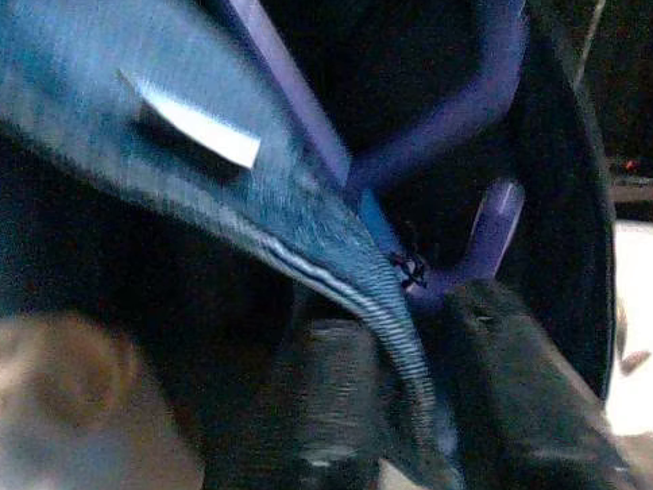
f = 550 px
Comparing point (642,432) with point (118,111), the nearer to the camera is point (118,111).
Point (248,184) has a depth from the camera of 8.5cm.
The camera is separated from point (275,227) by 8.1cm.
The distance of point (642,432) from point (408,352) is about 24.7cm.
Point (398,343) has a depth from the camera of 8.2cm.
